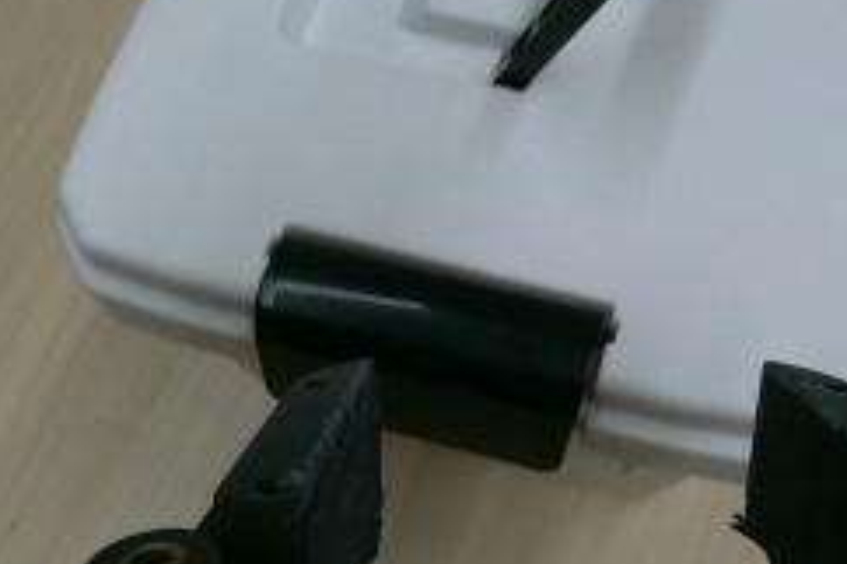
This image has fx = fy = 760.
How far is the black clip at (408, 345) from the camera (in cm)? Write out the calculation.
Real span ≈ 6.7 cm
Edge pixels: (256, 308), (593, 392)
Span in the image = sqrt((593 - 256)^2 + (392 - 308)^2) = 347 px
Depth = focal length * real span / span in the image = 760 * 6.7 / 347 = 14.7 cm
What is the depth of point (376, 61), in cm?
16.7
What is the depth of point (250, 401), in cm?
29.4
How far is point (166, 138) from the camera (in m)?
0.16
